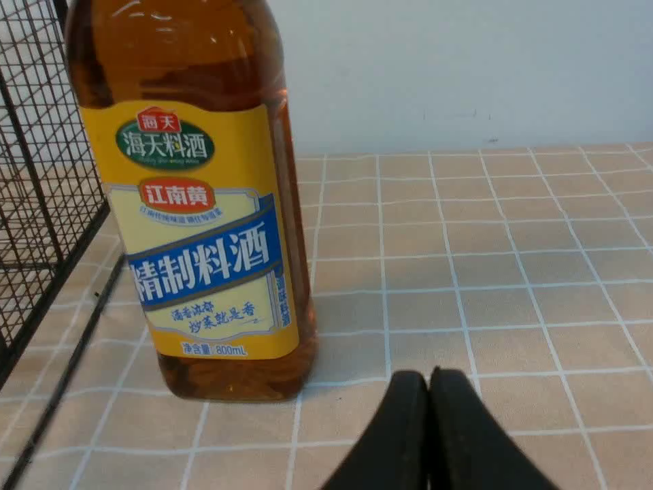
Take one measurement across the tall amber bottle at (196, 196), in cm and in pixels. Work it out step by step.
Actual size: about 7.6 cm
Endpoints: (111, 207), (296, 185)
Apparent size = sqrt((296 - 111)^2 + (207 - 185)^2) = 186 px
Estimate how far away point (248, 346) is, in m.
0.30
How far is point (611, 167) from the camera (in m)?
0.56
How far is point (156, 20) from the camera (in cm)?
21.5
